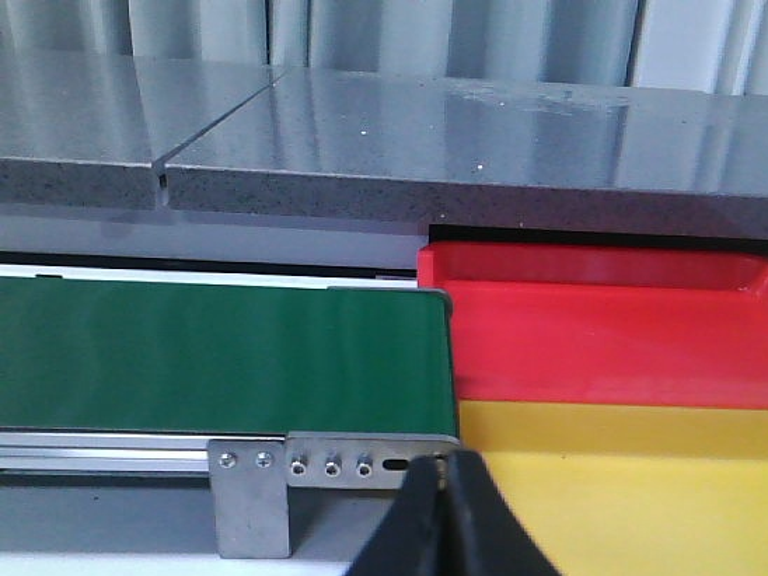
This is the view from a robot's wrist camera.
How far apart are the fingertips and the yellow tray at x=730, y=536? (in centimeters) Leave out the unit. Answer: 29.2
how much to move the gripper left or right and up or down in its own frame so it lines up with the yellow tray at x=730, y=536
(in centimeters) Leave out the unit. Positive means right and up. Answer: (14.3, -15.9)
